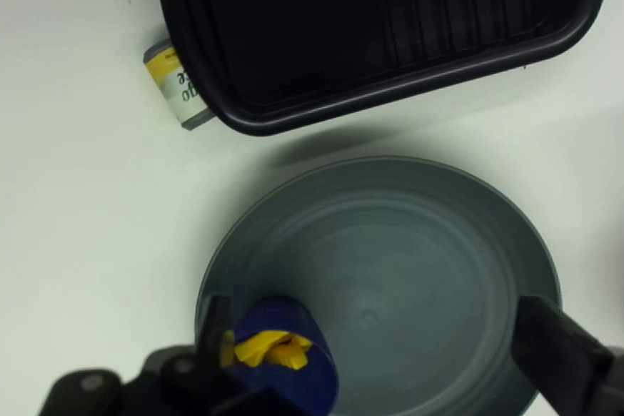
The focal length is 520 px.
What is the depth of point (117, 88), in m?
0.35
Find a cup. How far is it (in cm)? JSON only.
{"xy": [288, 315], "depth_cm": 34.4}
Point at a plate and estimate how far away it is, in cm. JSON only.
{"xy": [403, 274], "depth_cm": 38.0}
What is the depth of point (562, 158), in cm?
35.7
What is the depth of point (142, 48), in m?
0.34
